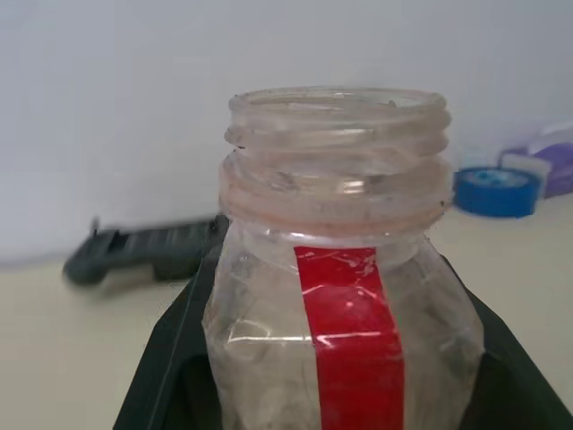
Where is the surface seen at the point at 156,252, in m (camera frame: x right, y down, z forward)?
(-0.146, 0.041, 0.389)

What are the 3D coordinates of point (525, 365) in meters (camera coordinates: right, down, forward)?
(0.043, 0.027, 0.063)

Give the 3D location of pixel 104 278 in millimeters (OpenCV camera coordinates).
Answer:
(-201, 69, 382)

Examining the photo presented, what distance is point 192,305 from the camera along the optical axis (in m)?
0.068

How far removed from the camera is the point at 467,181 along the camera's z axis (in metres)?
0.512

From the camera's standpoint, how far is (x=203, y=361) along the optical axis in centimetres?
6.0

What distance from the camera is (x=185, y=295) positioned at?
71mm

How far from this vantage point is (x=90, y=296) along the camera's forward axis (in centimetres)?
40.6

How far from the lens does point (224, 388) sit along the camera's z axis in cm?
6.1

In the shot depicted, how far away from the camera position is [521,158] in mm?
586

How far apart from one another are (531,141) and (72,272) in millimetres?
688

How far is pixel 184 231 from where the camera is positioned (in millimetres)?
420

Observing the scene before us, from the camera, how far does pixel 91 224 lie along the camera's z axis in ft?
1.607

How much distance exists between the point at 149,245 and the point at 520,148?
0.610 m
